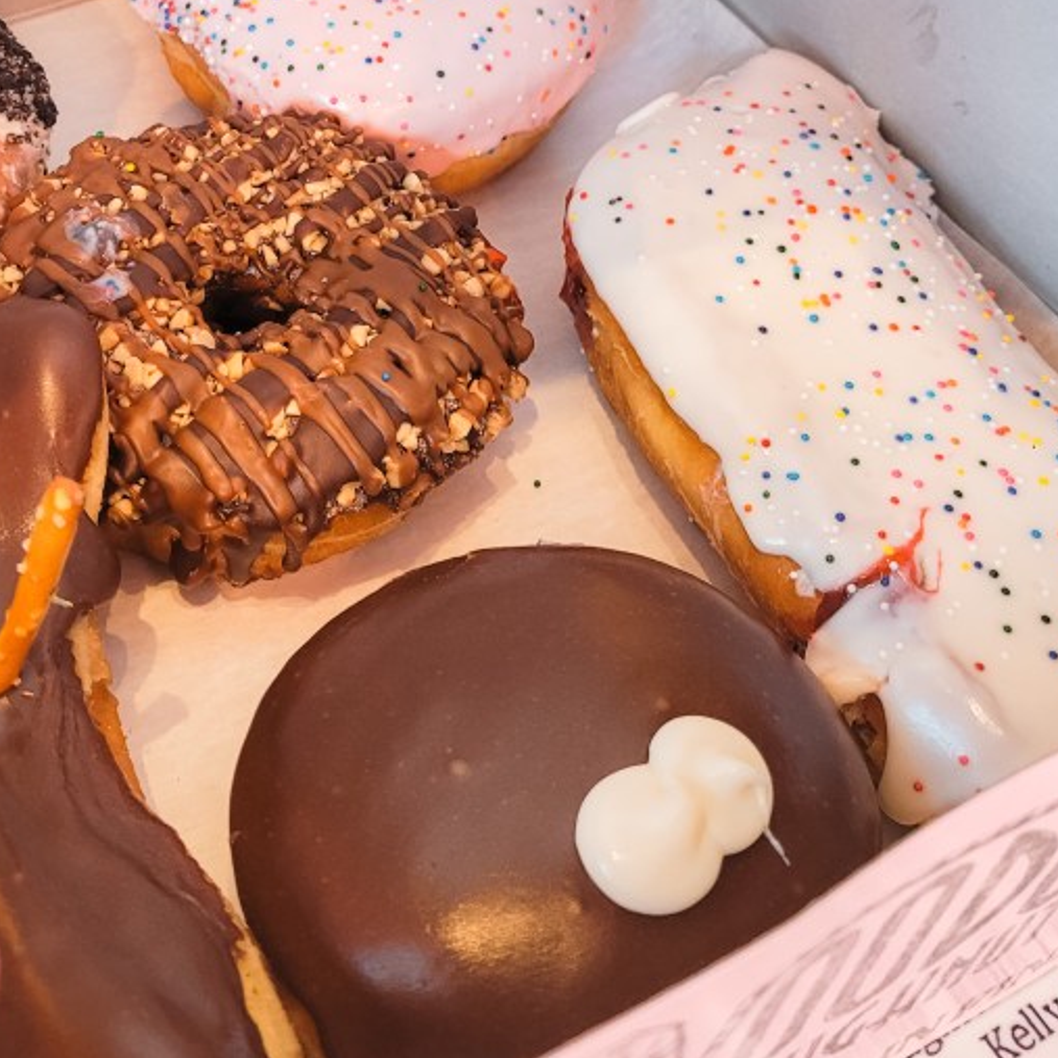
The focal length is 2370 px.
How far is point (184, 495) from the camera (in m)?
0.38
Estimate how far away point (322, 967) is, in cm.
33.7
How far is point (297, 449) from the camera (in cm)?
38.7
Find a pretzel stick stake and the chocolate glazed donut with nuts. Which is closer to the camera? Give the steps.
Pretzel stick stake: at (32, 587), depth ~ 34.5 cm
Chocolate glazed donut with nuts: at (274, 334), depth ~ 40.7 cm
Compare the depths: 34.5 < 40.7
Answer: pretzel stick stake
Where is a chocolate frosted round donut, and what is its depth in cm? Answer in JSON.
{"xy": [495, 796], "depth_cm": 34.1}
